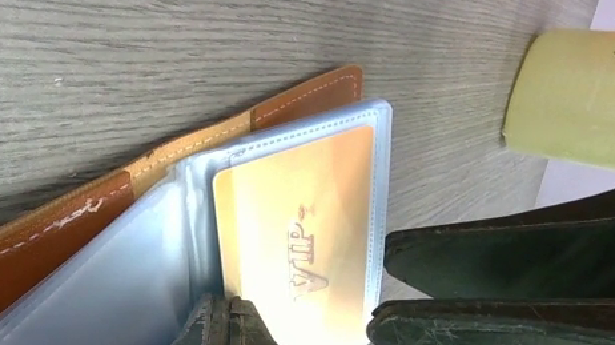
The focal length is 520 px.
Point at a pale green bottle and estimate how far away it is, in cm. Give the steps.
Location: (590, 99)
Edge pixels: (581, 164), (587, 30)
Apparent size = √((587 − 581)² + (164 − 30)²) = 134 px
Physical size ≈ 8.5 cm
Distance from the camera = focal length × physical size / apparent size = 520 × 8.5 / 134 = 33.0 cm
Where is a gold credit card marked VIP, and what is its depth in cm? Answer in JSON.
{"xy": [306, 245], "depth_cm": 15.4}
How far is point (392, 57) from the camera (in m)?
0.200
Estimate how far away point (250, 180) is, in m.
0.133
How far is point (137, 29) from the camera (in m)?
0.108
